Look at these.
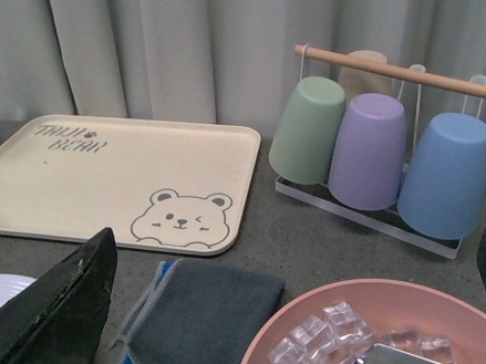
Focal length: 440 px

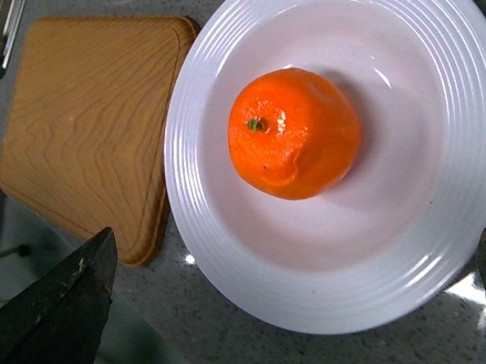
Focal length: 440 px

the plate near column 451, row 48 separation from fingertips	15.4 cm
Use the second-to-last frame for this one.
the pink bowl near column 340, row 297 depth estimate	32.0 cm
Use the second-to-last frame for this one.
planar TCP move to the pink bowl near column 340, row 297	5.6 cm to the right / 19.0 cm down
